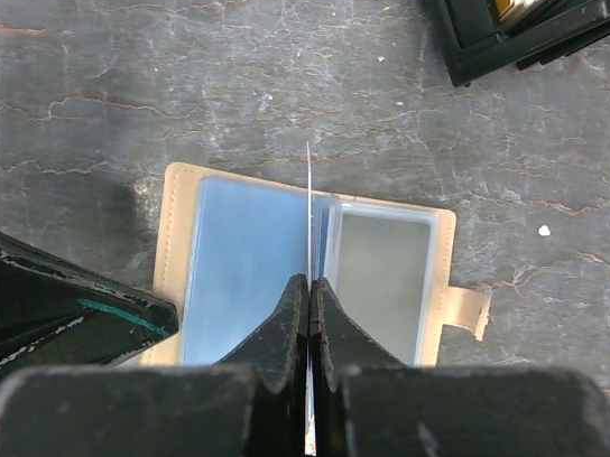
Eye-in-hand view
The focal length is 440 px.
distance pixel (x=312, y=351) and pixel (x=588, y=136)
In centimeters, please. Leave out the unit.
24.8
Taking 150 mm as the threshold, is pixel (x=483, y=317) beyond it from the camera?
Yes
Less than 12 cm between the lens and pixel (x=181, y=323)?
No
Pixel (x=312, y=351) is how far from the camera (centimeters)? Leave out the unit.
9.0
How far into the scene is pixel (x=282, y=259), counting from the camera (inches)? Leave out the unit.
8.8
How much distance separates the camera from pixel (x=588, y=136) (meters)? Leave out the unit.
0.255
